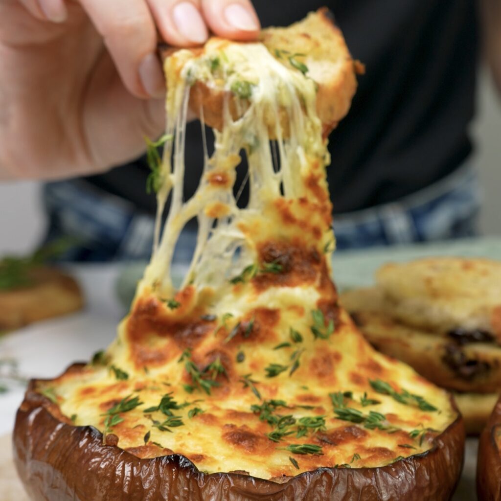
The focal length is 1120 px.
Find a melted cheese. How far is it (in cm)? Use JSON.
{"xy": [250, 304], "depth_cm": 41.0}
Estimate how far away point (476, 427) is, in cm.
43.4
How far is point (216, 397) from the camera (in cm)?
39.4
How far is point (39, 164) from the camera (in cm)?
55.9
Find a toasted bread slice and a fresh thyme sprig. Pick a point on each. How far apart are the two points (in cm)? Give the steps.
Toasted bread slice: at (293, 53), depth ~ 42.4 cm
Fresh thyme sprig: at (401, 395), depth ~ 40.3 cm
Gap across the image ~ 13.2 cm
Depth gap = 42.4 - 40.3 = 2.1 cm
Total distance = sqrt(gap across the image**2 + depth gap**2) = sqrt(13.2**2 + 2.1**2) = 13.4 cm
